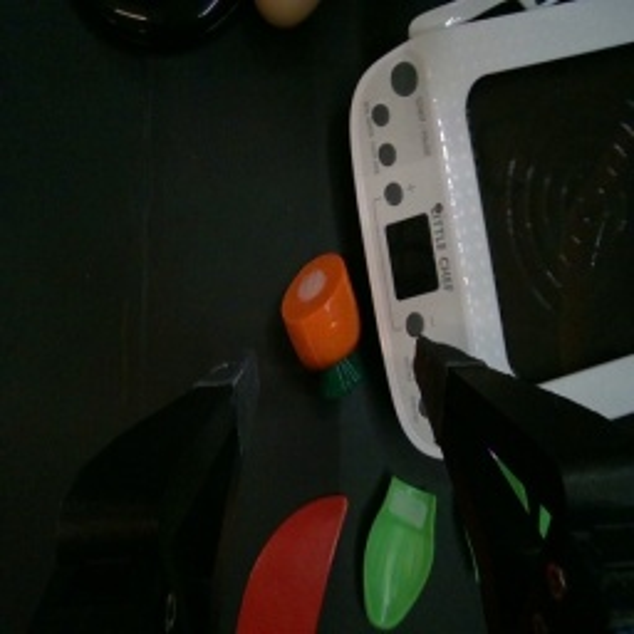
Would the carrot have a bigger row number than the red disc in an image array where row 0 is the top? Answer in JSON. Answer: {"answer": "no"}
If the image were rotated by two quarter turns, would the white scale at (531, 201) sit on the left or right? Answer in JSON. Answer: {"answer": "left"}
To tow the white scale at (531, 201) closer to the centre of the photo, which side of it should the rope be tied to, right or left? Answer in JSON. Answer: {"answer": "left"}
